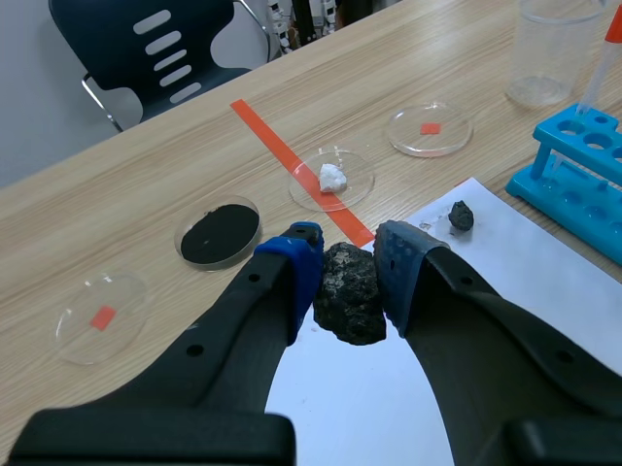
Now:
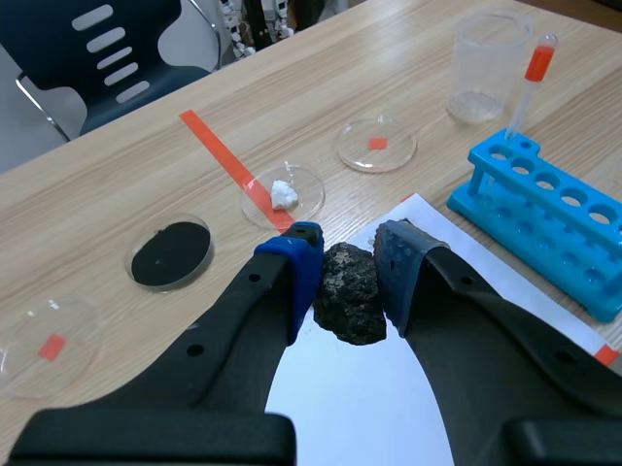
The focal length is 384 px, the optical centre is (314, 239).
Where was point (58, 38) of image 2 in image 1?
[121, 41]
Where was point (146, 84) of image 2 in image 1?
[198, 86]
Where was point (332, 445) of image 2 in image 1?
[379, 430]
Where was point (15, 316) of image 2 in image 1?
[70, 288]
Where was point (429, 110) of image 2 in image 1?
[486, 95]
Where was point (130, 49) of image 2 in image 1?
[185, 51]
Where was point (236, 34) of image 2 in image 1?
[285, 39]
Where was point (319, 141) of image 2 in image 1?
[369, 127]
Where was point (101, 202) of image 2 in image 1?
[153, 184]
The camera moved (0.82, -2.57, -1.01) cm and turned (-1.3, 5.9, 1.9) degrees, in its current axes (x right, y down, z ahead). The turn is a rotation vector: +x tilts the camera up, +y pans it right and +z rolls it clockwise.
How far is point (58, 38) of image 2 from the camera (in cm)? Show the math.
In image 1: (121, 41)
Lens distortion: small
Without the rotation = (121, 41) rotated by (1.3, -5.9, -1.9) degrees = (58, 25)
Shift in y = 25 - 38 = -13 px
Pixels from centre = 25 - 239 = -214 px
Depth = (focal length * move down - pixels from centre * move ahead) / shift = (384 * (-2.57) - (-214) * (-1.01)) / (-13) = (-986.88 - 216.14) / (-13) = -1203.02 / (-13) = 92.5 cm
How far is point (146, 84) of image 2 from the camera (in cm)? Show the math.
In image 1: (198, 86)
Lens distortion: small
Without the rotation = (198, 86) rotated by (1.3, -5.9, -1.9) degrees = (146, 74)
Shift in y = 74 - 84 = -10 px
Pixels from centre = 74 - 239 = -165 px
Depth = (focal length * move down - pixels from centre * move ahead) / shift = (384 * (-2.57) - (-165) * (-1.01)) / (-10) = (-986.88 - 166.65) / (-10) = -1153.53 / (-10) = 115.4 cm
